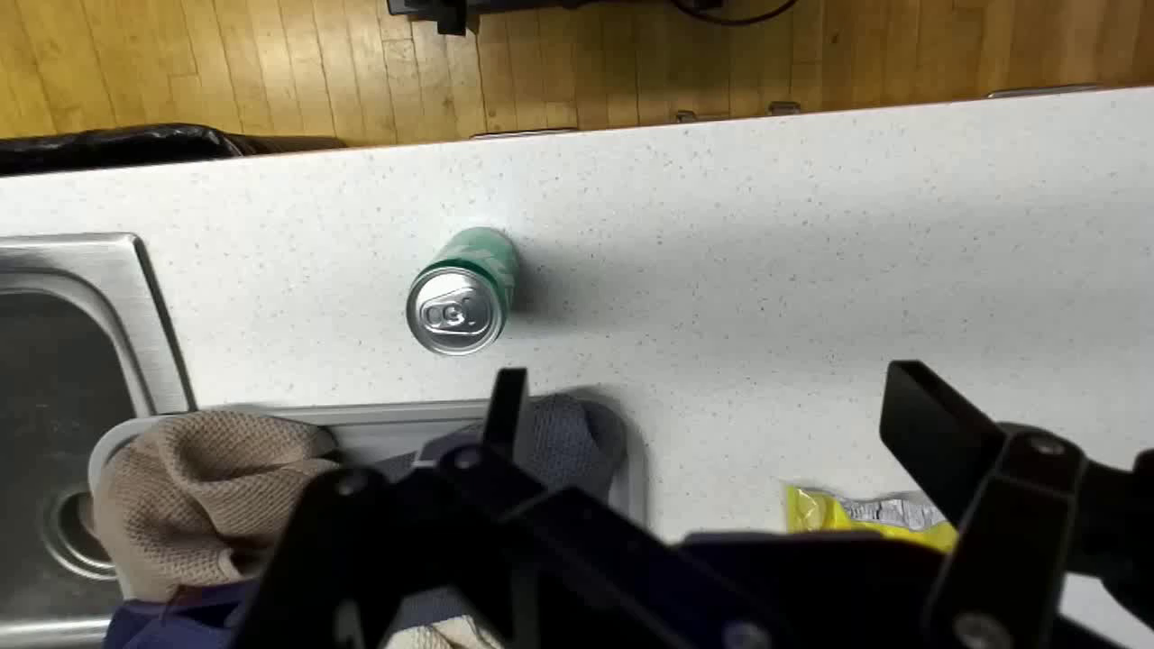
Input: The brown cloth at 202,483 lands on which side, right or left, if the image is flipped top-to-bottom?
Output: Left
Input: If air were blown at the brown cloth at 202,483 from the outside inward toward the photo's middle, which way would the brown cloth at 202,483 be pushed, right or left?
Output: Right
